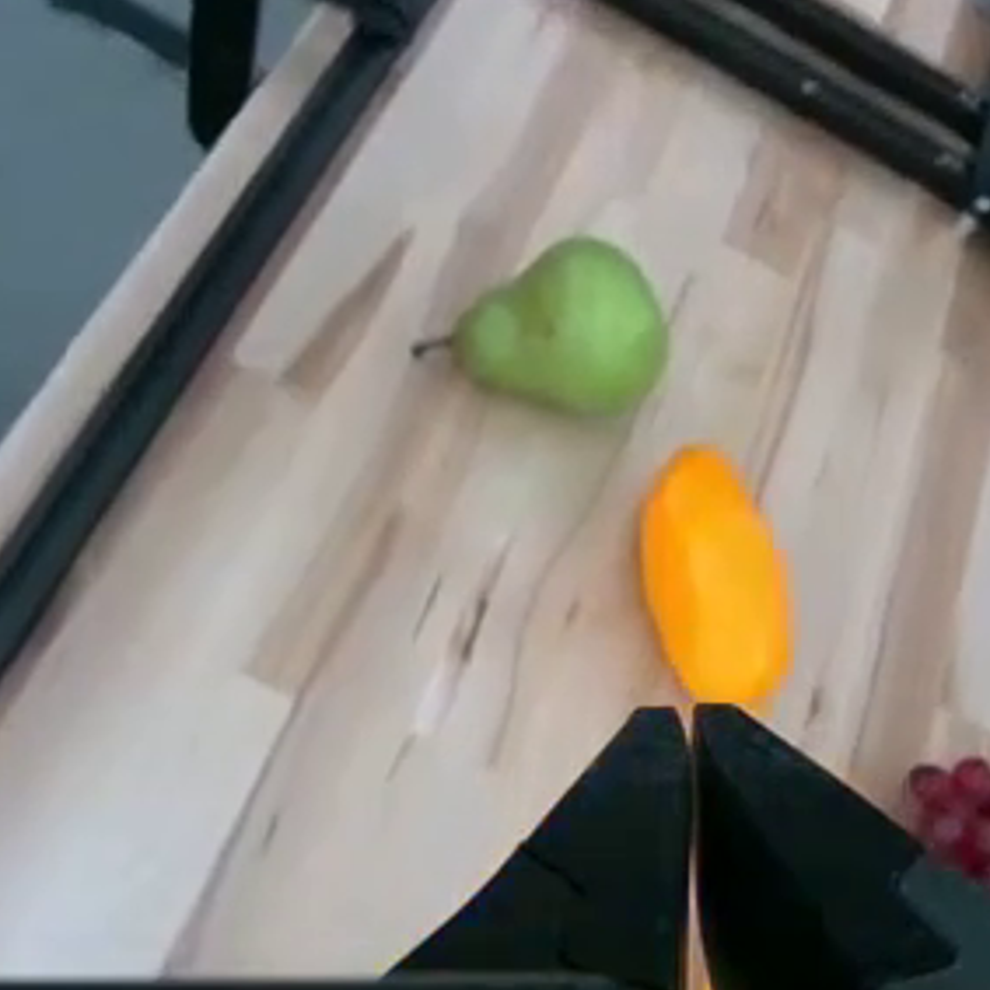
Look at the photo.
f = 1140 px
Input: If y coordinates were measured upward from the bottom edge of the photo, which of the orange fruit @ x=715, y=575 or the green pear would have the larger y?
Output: the green pear
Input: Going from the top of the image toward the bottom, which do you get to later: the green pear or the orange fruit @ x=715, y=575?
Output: the orange fruit
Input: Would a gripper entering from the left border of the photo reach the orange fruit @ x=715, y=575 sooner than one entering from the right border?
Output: no
